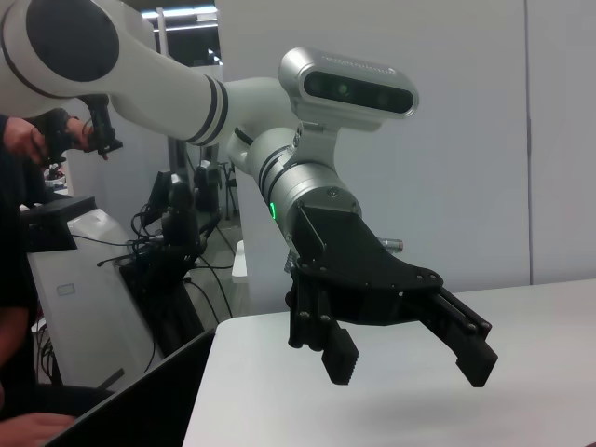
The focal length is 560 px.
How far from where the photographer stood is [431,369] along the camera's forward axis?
0.578m

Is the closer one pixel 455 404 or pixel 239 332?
pixel 455 404

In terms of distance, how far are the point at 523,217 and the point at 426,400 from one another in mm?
376

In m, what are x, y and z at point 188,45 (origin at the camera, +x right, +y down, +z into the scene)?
(-0.915, -1.440, 4.523)

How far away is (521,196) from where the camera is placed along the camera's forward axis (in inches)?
30.83

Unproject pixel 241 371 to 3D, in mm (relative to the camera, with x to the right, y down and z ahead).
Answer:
(-68, 160, 622)

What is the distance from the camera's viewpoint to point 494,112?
2.480ft

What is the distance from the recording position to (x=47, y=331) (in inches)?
73.47

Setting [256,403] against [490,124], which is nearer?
[256,403]

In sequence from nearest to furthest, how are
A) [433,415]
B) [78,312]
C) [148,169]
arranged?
[433,415]
[78,312]
[148,169]

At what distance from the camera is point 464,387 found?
532mm

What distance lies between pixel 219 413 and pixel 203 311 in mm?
2075

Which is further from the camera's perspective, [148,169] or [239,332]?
[148,169]

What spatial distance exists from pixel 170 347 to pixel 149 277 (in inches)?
11.49

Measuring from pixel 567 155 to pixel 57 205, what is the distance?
1524mm

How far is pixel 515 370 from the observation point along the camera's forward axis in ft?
1.804

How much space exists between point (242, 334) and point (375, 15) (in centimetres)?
44.2

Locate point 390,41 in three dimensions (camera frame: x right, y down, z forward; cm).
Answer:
(11.2, -23.8, 73.1)

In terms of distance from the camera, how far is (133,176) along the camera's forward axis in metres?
2.602

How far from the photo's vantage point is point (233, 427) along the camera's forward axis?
1.668ft

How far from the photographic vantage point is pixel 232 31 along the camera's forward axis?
72.0cm

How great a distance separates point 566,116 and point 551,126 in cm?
2.3

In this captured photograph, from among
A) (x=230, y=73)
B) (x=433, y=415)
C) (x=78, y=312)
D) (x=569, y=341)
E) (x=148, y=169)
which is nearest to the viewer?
(x=433, y=415)
